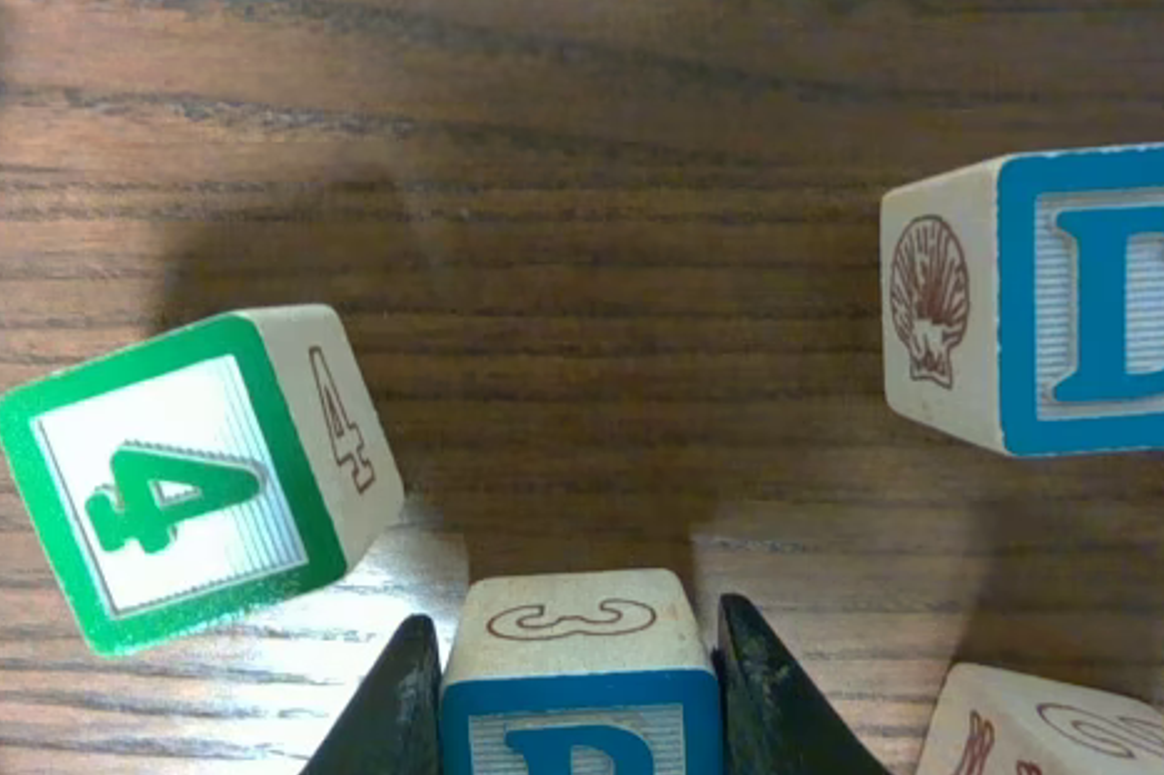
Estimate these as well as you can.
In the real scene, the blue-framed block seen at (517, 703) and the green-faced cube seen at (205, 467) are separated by 1.6 in, point to point.
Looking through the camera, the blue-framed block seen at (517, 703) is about 3.3 in away.
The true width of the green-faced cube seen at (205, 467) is 1.6 in.
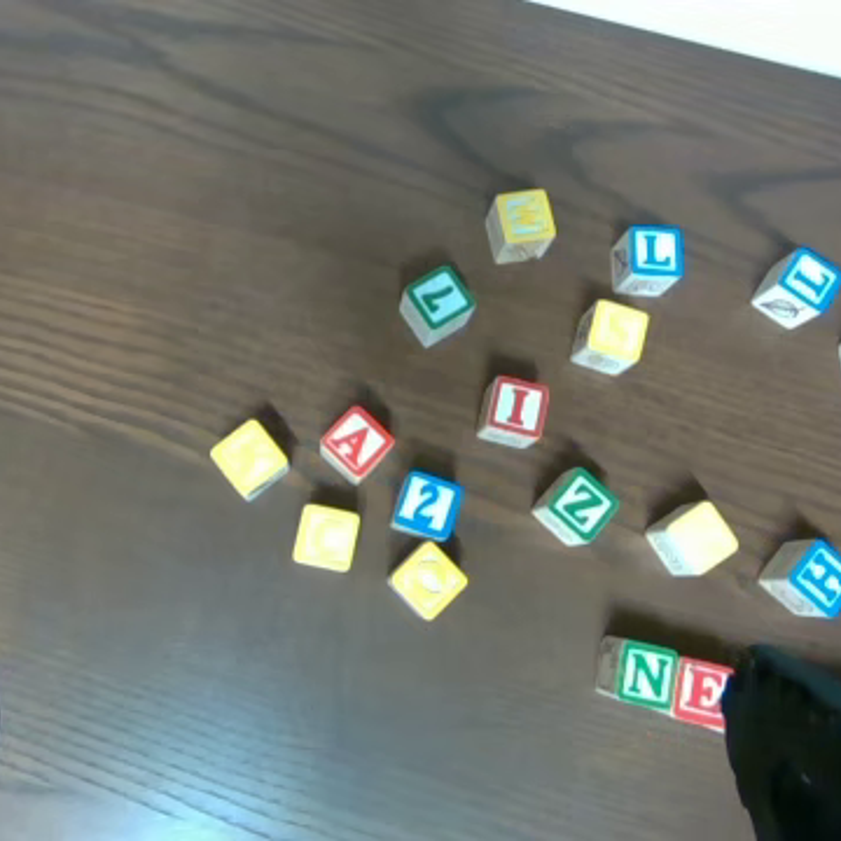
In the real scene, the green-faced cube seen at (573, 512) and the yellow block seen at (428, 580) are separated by 3.3 in, point to point.
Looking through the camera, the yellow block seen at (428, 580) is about 15.4 in away.
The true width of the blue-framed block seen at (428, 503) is 1.2 in.
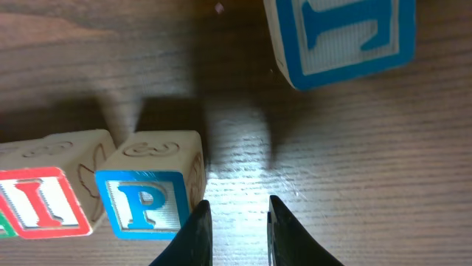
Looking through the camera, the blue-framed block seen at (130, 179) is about 3.0 in away.
